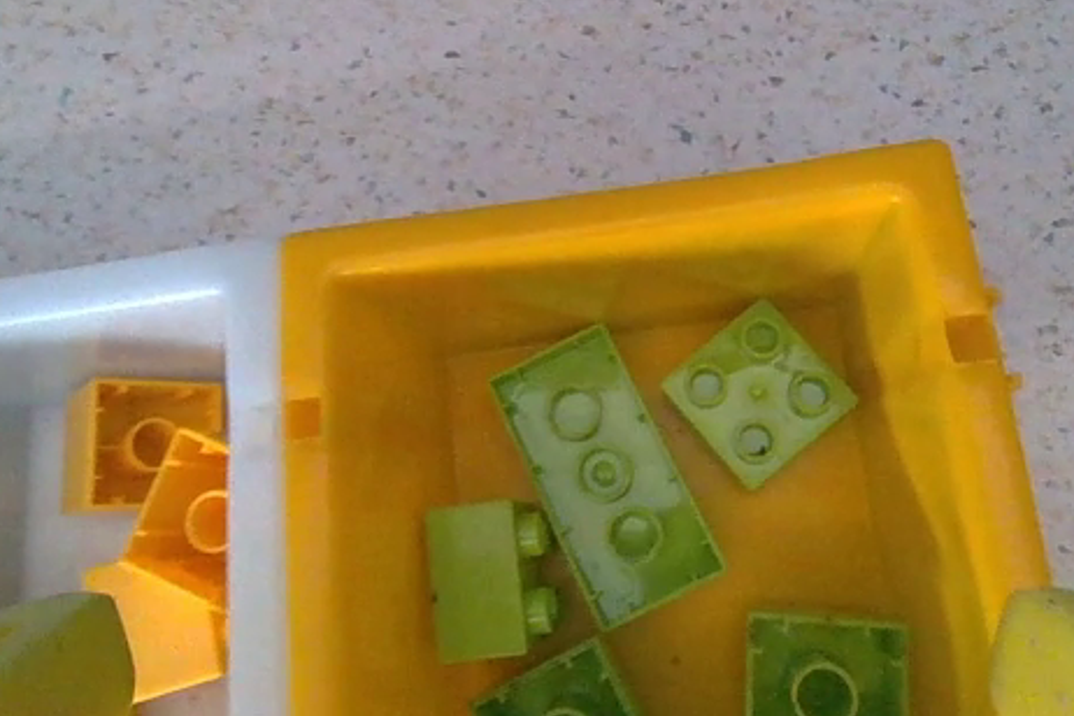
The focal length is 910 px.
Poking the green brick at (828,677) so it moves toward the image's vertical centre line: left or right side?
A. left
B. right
B.
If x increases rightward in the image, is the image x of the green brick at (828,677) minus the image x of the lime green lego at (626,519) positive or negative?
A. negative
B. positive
B.
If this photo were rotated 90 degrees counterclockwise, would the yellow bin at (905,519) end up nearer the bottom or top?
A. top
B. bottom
A.
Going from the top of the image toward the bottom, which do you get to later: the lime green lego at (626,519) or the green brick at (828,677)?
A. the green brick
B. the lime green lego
A.
